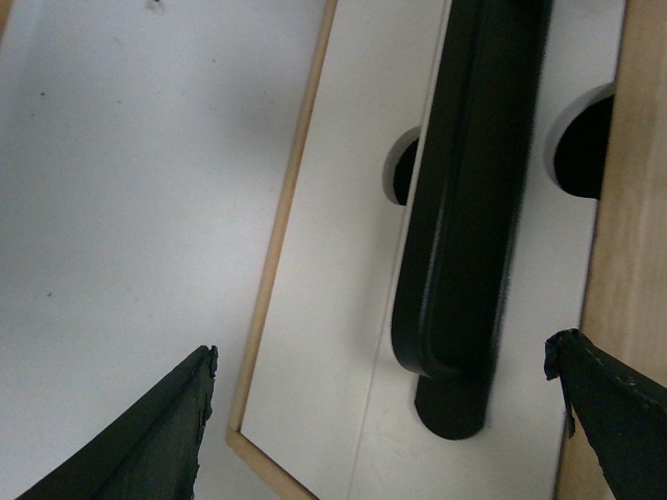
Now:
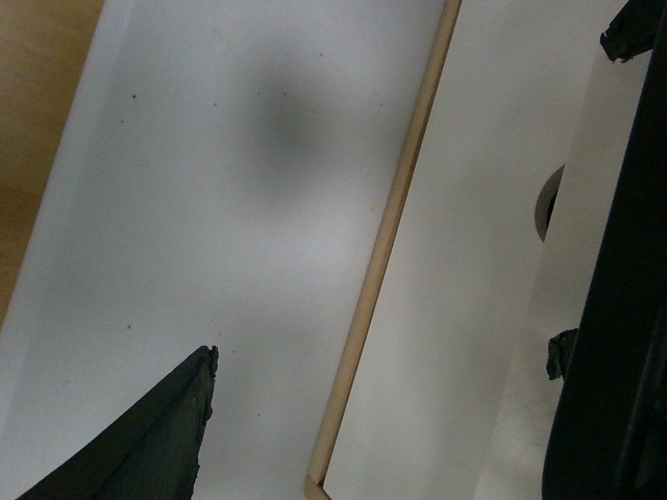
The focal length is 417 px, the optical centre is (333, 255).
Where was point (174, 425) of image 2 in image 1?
on the gripper
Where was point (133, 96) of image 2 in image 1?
[42, 93]
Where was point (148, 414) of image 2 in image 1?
on the gripper
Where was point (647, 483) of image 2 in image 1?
on the gripper
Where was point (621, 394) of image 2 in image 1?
on the gripper
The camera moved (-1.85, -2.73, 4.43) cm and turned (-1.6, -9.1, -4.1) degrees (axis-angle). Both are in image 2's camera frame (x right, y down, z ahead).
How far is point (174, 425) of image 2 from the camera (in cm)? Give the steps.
Same point in image 1: it moves with the camera, so can't triangulate
Depth ≈ 8.1 cm
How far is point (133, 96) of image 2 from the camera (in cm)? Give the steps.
Same point in image 1: (42, 93)
Lens distortion: small
With the camera's turn undone = (42, 93) rotated by (1.6, 9.1, 4.1) degrees = (140, 78)
Parallax in y = 78 − 96 = -18 px
Pixels from centre = 78 − 255 = -177 px
Depth = (focal length × move down − pixels from centre × move ahead) / parallax = (417 × (-2.73) − (-177) × 4.43) / (-18) = (-1138.41 − (-784.11)) / (-18) = -354.3 / (-18) = 19.7 cm
